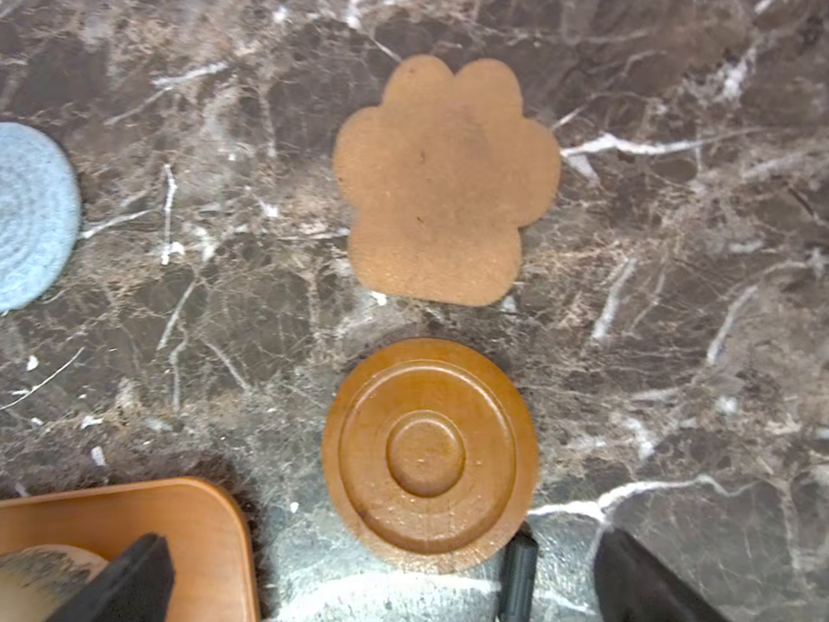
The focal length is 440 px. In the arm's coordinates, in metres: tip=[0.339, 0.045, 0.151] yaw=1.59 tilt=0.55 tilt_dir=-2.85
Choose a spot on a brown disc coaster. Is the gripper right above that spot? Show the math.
Brown disc coaster: pixel (429, 437)
Spot straight below the gripper: (418, 426)
Error right in the picture ~ 0.006 m
Error up in the picture ~ -0.005 m
Picture right, in the arm's axes = (cos(yaw), sin(yaw)) = (cos(1.59), sin(1.59)) = (-0.019, 1.000)
Picture up, in the arm's axes = (-sin(yaw), cos(yaw)) = (-1.000, -0.019)
Move = error right * picture right + error up * picture up = 0.006 * (-0.019, 1.000) + (-0.005) * (-1.000, -0.019) = (0.005, 0.006) m
Goal = tip + move = (0.339, 0.045) + (0.005, 0.006) = (0.344, 0.051) m
Distance to move = sqrt(0.005**2 + 0.006**2) = 0.008 m
Lined up (within 0.02 m)? 0.008 < 0.02, so yes
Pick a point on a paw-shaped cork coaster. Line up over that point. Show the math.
Paw-shaped cork coaster: pixel (446, 169)
Spot straight below the gripper: (418, 426)
Error right in the picture ~ 0.016 m
Error up in the picture ~ 0.125 m
Picture right, in the arm's axes = (cos(yaw), sin(yaw)) = (cos(1.59), sin(1.59)) = (-0.019, 1.000)
Picture up, in the arm's axes = (-sin(yaw), cos(yaw)) = (-1.000, -0.019)
Move = error right * picture right + error up * picture up = 0.016 * (-0.019, 1.000) + 0.125 * (-1.000, -0.019) = (-0.125, 0.014) m
Goal = tip + move = (0.339, 0.045) + (-0.125, 0.014) = (0.214, 0.059) m
Distance to move = sqrt((-0.125)**2 + 0.014**2) = 0.126 m
Lined up before the move (within 0.02 m)? 0.126 >= 0.02, so no
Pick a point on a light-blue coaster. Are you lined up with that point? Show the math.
Light-blue coaster: pixel (5, 202)
Spot straight below the gripper: (418, 426)
Error right in the picture ~ -0.249 m
Error up in the picture ~ 0.121 m
Picture right, in the arm's axes = (cos(yaw), sin(yaw)) = (cos(1.59), sin(1.59)) = (-0.019, 1.000)
Picture up, in the arm's axes = (-sin(yaw), cos(yaw)) = (-1.000, -0.019)
Move = error right * picture right + error up * picture up = -0.249 * (-0.019, 1.000) + 0.121 * (-1.000, -0.019) = (-0.116, -0.251) m
Goal = tip + move = (0.339, 0.045) + (-0.116, -0.251) = (0.223, -0.206) m
Distance to move = sqrt((-0.116)**2 + (-0.251)**2) = 0.277 m
Lined up (within 0.02 m)? 0.277 >= 0.02, so no
